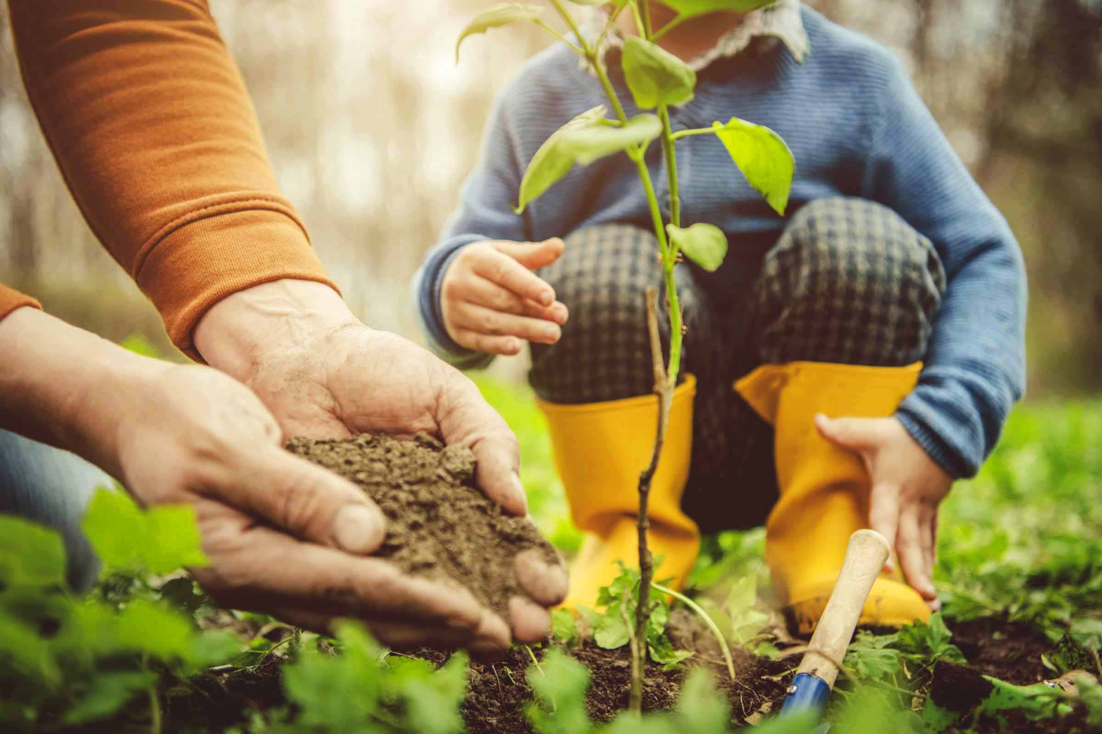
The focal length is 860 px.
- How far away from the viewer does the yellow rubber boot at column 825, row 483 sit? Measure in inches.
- The yellow rubber boot at column 825, row 483 lies at roughly 21.1 inches from the camera.
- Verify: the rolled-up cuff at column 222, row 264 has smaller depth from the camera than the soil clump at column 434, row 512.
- no
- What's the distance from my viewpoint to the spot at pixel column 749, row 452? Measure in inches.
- The camera's distance to the spot at pixel column 749, row 452 comes out to 25.0 inches.
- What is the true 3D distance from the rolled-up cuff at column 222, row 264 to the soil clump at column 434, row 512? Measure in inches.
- The straight-line distance between the rolled-up cuff at column 222, row 264 and the soil clump at column 434, row 512 is 7.1 inches.
